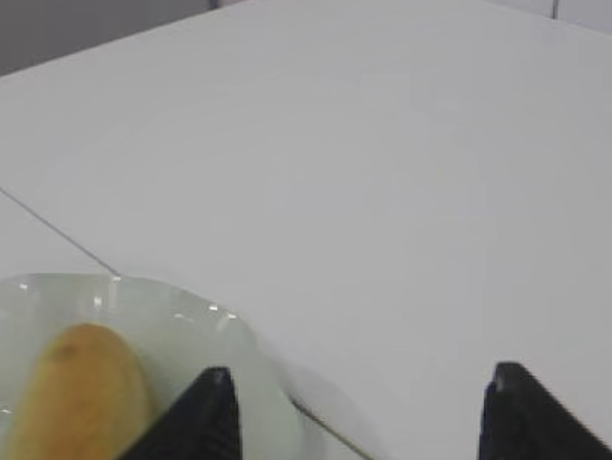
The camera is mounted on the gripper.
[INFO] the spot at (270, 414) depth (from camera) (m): 0.312
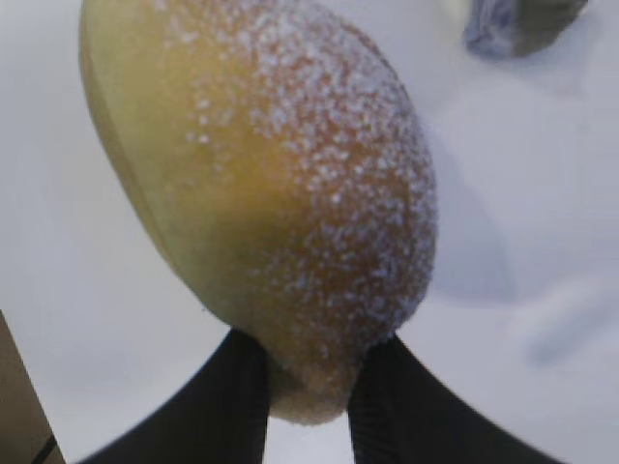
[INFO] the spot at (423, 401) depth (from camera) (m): 0.074
